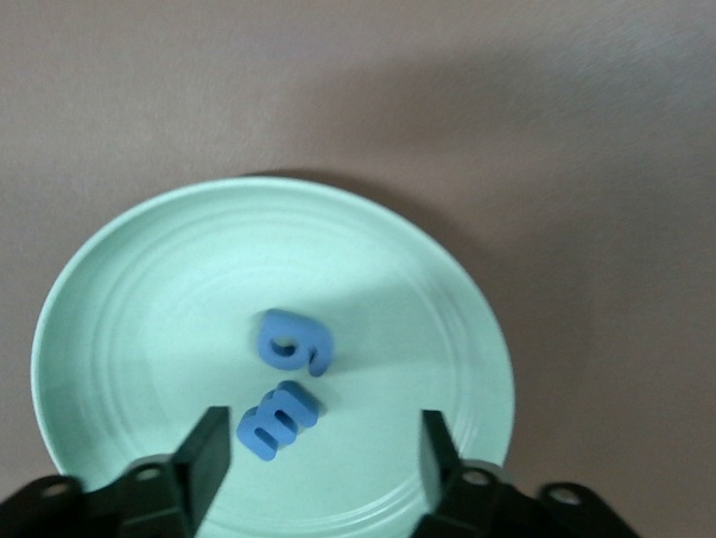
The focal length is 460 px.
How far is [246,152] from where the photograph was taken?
0.183m

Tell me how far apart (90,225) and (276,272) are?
82mm

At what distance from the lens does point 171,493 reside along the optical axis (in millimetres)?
103

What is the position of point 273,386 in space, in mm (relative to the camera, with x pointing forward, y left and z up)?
(210, 38, -54)

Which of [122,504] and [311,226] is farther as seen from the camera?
[311,226]

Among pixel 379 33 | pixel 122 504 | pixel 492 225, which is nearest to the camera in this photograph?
pixel 122 504

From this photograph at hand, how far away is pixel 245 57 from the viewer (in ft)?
0.568

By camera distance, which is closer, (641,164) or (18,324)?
(641,164)

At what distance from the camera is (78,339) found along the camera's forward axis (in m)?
0.193

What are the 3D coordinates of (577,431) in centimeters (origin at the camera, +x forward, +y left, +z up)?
(22.1, -10.6, -7.8)

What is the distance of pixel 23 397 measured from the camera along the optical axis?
22.0 centimetres

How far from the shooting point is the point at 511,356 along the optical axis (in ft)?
0.686

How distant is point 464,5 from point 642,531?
26.7 cm

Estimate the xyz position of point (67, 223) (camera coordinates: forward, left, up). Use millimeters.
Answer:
(194, 124, 19)

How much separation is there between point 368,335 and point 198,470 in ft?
0.305

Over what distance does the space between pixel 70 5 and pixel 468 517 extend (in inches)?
8.30

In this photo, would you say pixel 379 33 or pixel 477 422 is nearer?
pixel 379 33

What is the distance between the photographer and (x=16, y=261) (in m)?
0.199

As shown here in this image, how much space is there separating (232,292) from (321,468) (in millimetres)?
97

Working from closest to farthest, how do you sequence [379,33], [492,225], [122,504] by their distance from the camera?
[122,504] → [379,33] → [492,225]

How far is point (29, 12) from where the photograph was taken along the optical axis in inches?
6.67

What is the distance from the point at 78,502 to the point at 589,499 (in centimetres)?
11.5

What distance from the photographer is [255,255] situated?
0.622 ft
